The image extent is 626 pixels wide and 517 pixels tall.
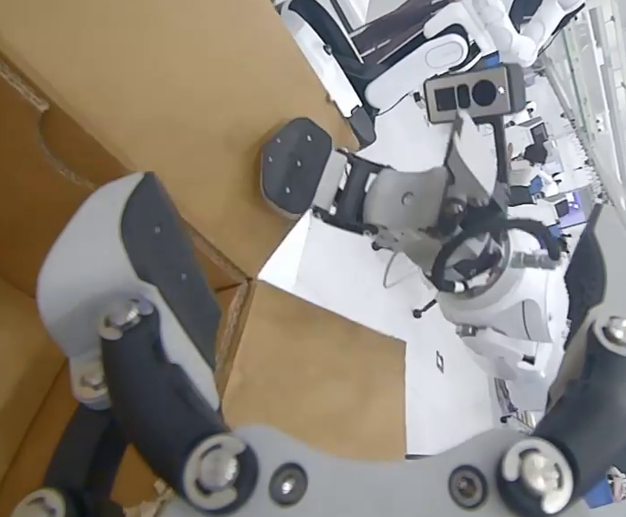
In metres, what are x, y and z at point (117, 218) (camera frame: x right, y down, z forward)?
(-0.038, -0.008, 0.089)

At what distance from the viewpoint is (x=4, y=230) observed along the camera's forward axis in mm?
260

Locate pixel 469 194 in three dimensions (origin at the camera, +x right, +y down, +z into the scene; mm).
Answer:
(74, -29, 192)

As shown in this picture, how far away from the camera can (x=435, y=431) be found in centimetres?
262.0

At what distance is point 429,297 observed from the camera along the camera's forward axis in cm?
300.4

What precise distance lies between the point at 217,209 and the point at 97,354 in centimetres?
16.1

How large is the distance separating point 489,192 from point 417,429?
2.52 meters

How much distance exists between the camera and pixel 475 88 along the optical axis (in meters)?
0.26

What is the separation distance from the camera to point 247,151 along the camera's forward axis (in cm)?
24.8

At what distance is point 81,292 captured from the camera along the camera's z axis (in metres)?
0.08

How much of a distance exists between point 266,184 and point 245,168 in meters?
0.02

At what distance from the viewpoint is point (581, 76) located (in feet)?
16.16

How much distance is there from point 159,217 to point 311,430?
0.19 metres

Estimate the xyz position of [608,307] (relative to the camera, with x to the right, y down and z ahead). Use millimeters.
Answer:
(61, 11, 83)

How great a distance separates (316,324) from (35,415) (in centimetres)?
18.7

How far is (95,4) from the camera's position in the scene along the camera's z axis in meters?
0.19

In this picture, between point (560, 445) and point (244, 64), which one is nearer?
point (560, 445)

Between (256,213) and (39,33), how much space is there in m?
0.13

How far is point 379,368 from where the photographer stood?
0.32 metres

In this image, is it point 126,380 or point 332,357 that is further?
point 332,357

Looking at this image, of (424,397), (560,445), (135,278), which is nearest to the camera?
(560,445)

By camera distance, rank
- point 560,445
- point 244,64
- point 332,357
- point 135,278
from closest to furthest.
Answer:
1. point 560,445
2. point 135,278
3. point 244,64
4. point 332,357

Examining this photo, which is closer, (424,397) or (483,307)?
(483,307)
